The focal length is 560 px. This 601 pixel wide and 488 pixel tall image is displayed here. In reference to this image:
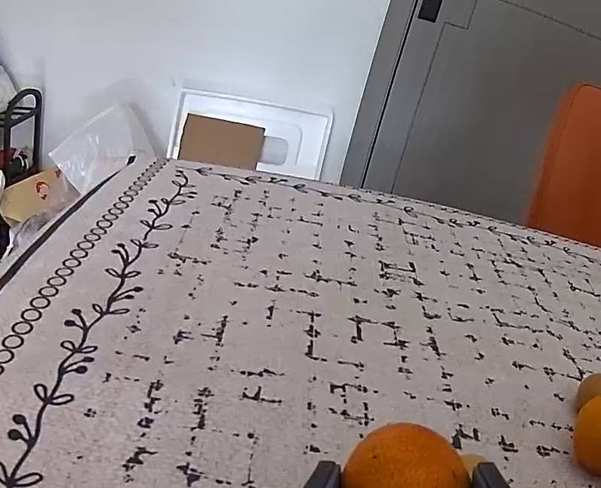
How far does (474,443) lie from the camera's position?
0.746 feet

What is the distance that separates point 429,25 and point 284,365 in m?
1.523

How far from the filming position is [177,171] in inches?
18.26

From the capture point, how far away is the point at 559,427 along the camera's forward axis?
0.817ft

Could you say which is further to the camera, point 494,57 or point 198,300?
point 494,57

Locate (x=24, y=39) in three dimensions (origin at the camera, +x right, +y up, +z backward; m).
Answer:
(-0.923, 0.694, -1.604)

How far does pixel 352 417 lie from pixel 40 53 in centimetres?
180.0

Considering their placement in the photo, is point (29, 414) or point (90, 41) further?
point (90, 41)

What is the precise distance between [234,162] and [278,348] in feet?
4.813

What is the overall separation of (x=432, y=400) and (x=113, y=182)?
298mm

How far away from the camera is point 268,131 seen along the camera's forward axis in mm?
1697

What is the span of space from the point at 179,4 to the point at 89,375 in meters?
1.578

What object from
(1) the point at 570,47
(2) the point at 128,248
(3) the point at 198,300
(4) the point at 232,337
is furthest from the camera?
(1) the point at 570,47

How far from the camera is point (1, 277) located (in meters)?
0.284

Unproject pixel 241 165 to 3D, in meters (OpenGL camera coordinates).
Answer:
(-0.182, 0.239, -1.691)

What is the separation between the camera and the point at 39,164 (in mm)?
1737

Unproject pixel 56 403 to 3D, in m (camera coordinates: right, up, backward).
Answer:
(-0.102, -0.059, -0.208)

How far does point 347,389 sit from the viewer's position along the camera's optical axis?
24.5cm

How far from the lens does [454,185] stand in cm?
174.0

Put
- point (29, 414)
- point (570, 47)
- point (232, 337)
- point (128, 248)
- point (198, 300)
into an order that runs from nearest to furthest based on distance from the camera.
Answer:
point (29, 414) → point (232, 337) → point (198, 300) → point (128, 248) → point (570, 47)

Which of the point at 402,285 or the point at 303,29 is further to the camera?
the point at 303,29

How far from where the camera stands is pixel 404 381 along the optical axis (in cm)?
25.7
